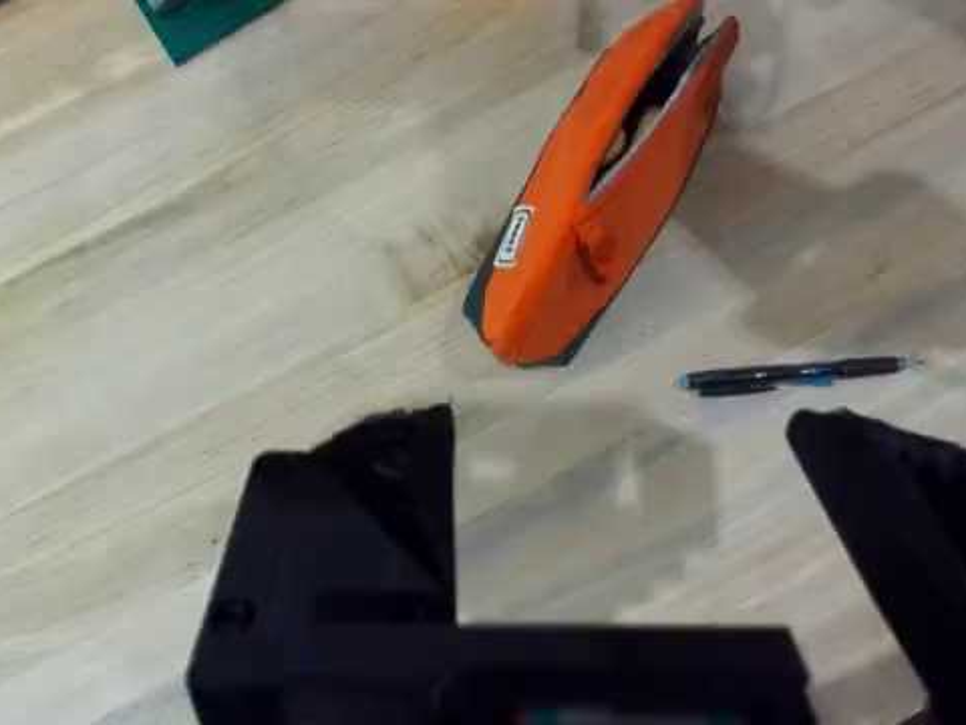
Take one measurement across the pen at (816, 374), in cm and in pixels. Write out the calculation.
Physical span ≈ 14.7 cm
Edge pixels: (681, 386), (914, 367)
Span in the image = √((914 − 681)² + (386 − 367)²) = 234 px
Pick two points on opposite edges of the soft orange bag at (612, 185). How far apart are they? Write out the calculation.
Physical span ≈ 8.3 cm
Edge pixels: (543, 149), (667, 215)
Span in the image = √((667 − 543)² + (215 − 149)²) = 140 px
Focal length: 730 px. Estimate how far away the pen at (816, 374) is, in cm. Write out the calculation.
Distance = focal length × physical span ÷ span in the image = 730 × 14.7 ÷ 234 = 45.9 cm
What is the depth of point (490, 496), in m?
0.455
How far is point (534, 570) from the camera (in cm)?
44.9
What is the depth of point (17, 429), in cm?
46.7
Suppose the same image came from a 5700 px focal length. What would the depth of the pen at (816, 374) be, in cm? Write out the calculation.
Distance = focal length × physical span ÷ span in the image = 5700 × 14.7 ÷ 234 = 358.1 cm
